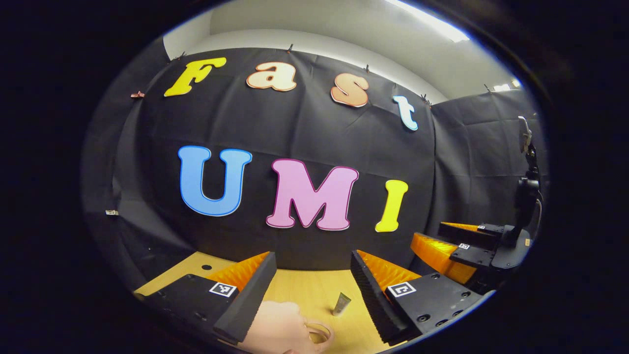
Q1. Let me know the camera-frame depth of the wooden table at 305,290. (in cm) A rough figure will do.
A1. Approx. 52cm

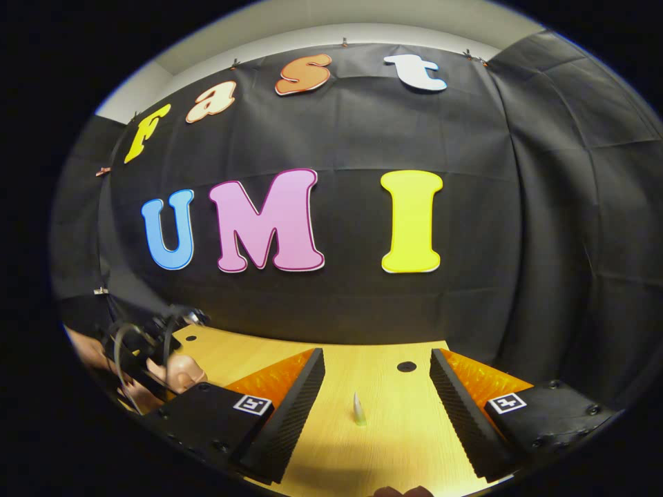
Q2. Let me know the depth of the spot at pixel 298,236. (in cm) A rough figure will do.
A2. Approx. 60cm

